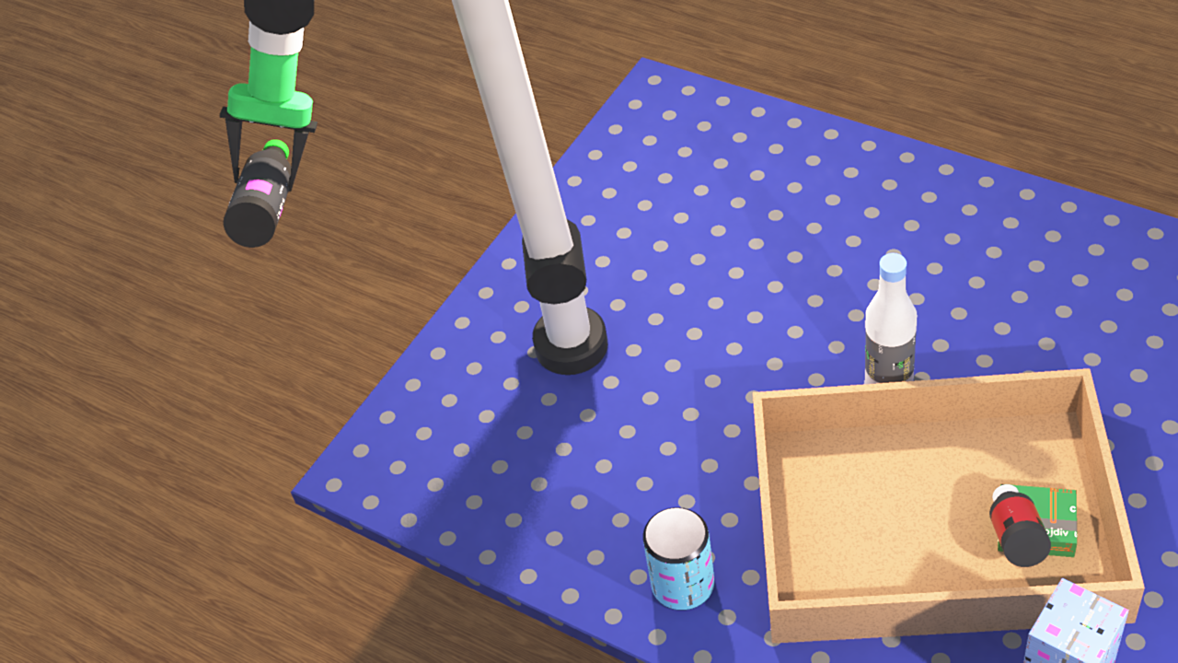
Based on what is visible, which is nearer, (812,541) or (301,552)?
(812,541)

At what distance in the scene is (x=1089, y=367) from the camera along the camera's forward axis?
2.007 meters

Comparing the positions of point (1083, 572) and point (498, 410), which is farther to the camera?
point (498, 410)

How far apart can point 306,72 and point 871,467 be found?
6.876 feet

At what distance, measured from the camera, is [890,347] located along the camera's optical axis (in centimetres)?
192.2

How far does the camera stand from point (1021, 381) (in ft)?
6.292

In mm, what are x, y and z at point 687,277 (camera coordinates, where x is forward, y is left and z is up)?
(2184, -133, 73)

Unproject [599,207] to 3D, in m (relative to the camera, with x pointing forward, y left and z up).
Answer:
(2.288, -0.015, 0.176)

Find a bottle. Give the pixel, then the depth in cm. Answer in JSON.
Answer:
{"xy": [1019, 528], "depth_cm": 174.5}

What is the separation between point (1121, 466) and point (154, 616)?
165.4 centimetres

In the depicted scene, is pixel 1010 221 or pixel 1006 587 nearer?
pixel 1006 587

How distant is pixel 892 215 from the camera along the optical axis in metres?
2.211

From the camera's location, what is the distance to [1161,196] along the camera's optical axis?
10.142 ft

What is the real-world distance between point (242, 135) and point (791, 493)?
198.2 centimetres

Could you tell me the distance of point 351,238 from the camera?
328.7 cm

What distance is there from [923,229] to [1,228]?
6.943ft

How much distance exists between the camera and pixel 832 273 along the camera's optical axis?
215.6 centimetres

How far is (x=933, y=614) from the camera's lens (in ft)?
5.797
